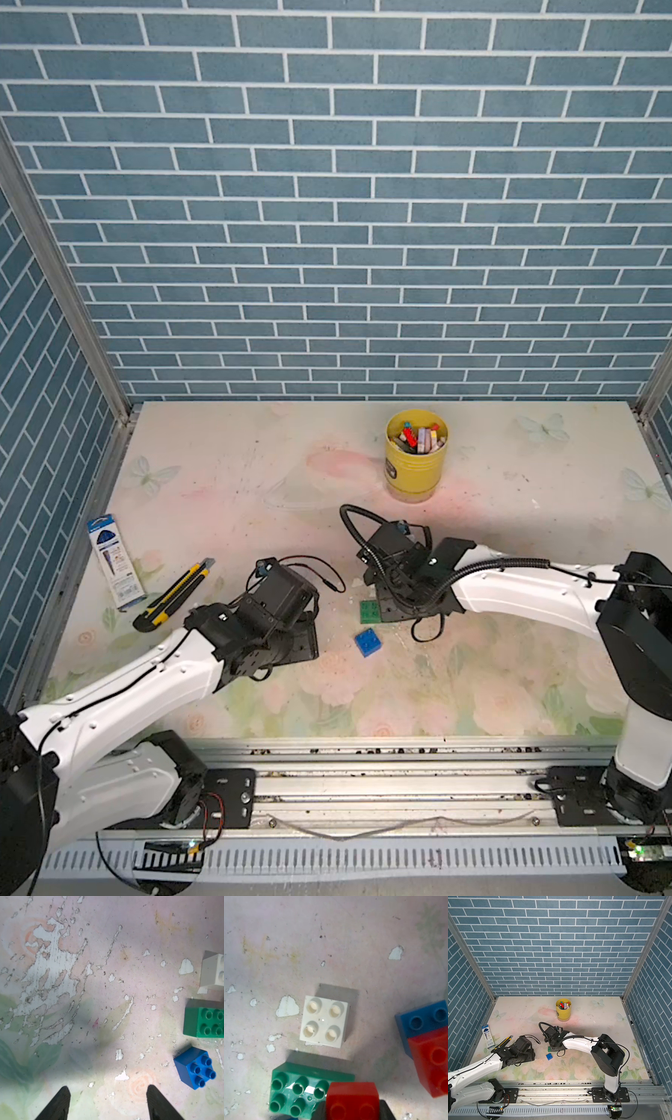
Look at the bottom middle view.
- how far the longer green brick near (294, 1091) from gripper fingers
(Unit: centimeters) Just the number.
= 4.4
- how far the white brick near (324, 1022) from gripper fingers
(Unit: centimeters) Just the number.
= 5.5
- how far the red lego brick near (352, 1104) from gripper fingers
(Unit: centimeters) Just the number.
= 1.3
